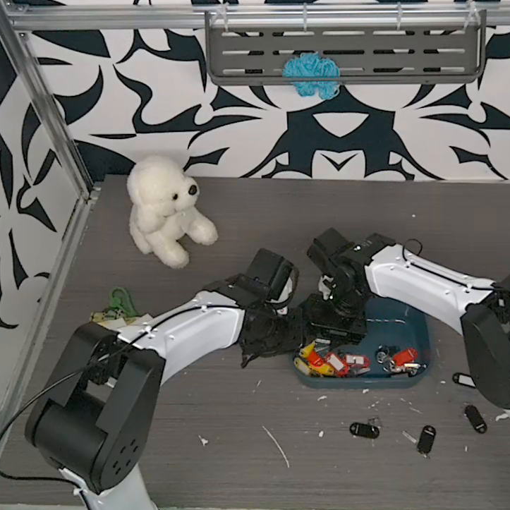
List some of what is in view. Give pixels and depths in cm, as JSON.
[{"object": "white teddy bear", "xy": [163, 197], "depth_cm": 95.5}, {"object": "teal scrunchie", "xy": [312, 66], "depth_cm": 92.4}]
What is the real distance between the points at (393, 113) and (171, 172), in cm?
47.9
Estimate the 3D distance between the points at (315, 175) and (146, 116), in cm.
39.3
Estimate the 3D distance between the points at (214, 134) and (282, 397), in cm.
58.2
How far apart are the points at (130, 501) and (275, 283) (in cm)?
32.5
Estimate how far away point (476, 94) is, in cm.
109.8
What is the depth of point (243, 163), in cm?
122.9
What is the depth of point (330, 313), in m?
0.861
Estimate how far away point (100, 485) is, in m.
0.462
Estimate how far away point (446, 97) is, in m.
1.105
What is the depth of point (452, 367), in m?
0.949
